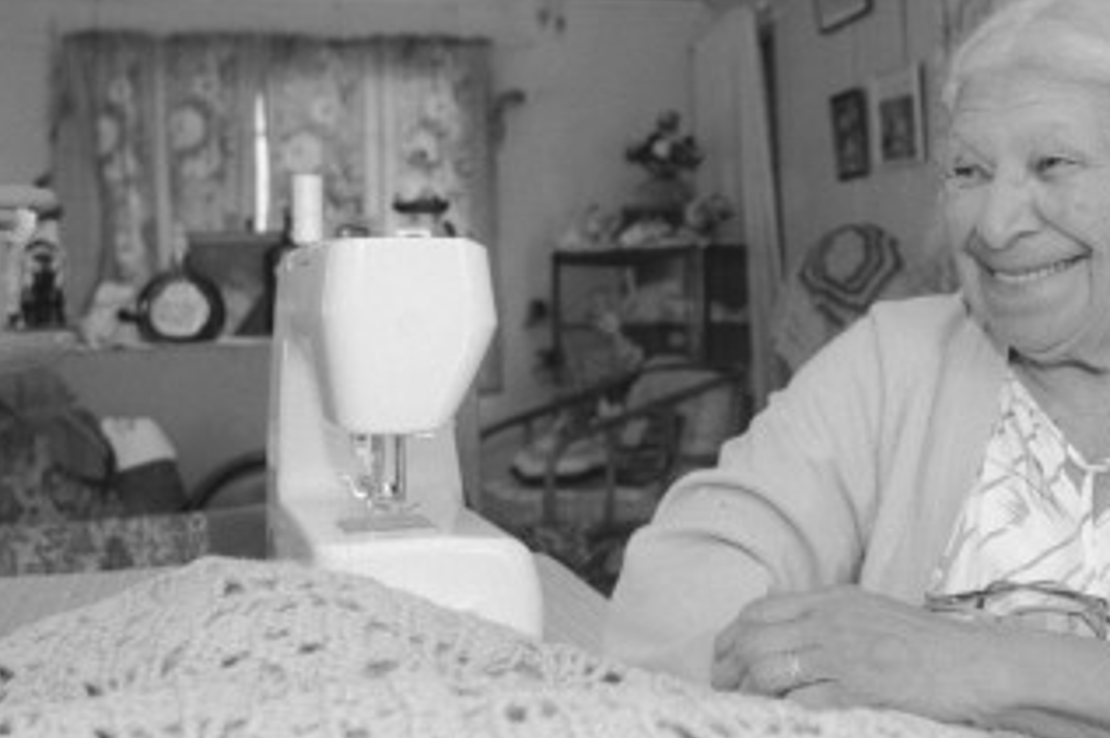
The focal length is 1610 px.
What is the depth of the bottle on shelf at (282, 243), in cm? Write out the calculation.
Opposite edges: (317, 172), (256, 337)
True size ≈ 16.5 cm
Size in pixels = √((317 - 256)² + (337 - 172)²) = 176 px
Depth = focal length × true size / size in pixels = 1610 × 16.5 / 176 = 150.9 cm
